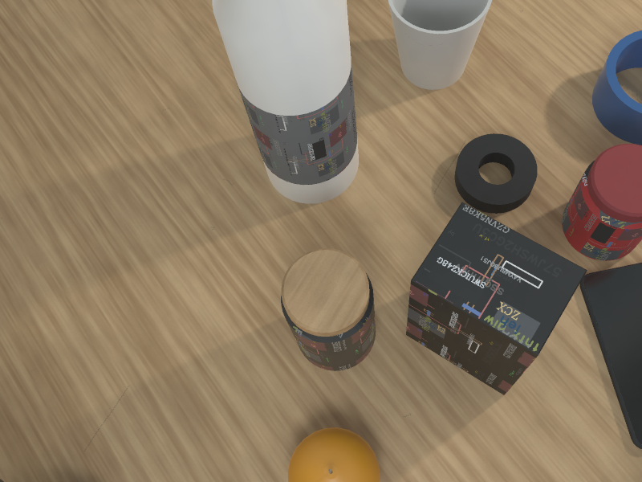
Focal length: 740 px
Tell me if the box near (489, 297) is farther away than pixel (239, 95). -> no
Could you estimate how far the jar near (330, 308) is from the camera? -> 51.3 cm
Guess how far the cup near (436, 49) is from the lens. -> 63.8 cm
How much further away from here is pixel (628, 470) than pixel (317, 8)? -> 11.7 cm
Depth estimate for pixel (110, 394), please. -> 63.1 cm
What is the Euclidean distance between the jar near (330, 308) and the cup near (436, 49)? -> 26.4 cm
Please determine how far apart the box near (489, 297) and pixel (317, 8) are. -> 21.5 cm
